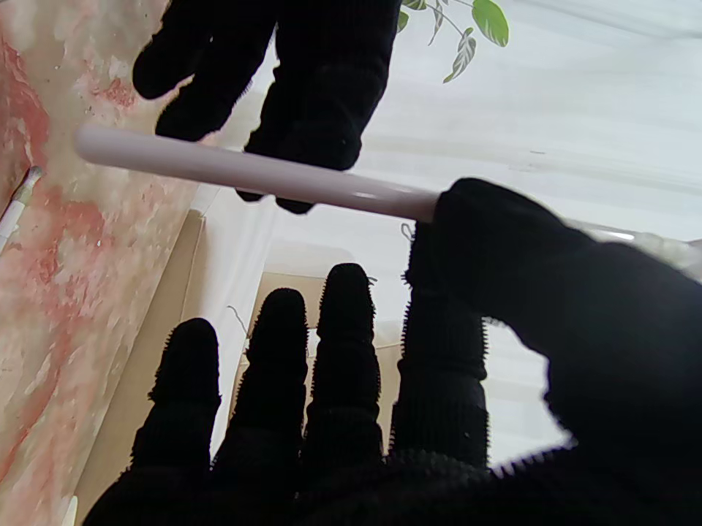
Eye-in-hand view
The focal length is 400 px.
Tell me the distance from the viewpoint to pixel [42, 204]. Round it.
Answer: From the viewpoint of this photo, pixel [42, 204] is 11 inches away.
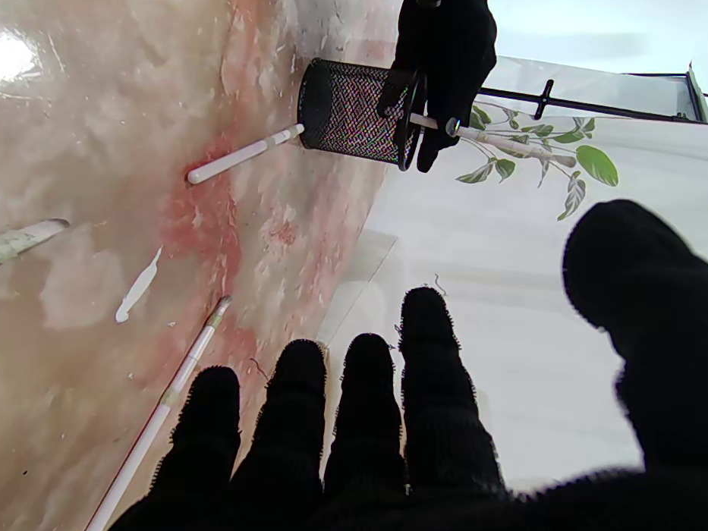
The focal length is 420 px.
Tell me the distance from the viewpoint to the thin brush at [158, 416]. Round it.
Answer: From the viewpoint of this photo, the thin brush at [158, 416] is 11 inches away.
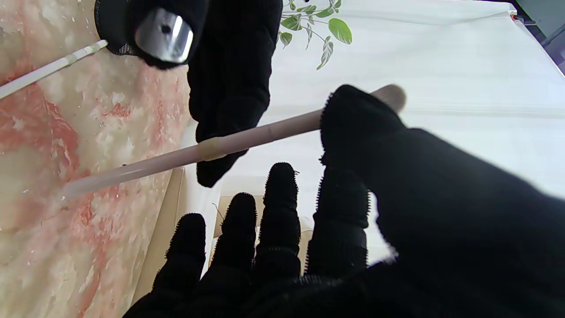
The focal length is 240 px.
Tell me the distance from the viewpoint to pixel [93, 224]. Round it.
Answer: From the viewpoint of this photo, pixel [93, 224] is 14 inches away.
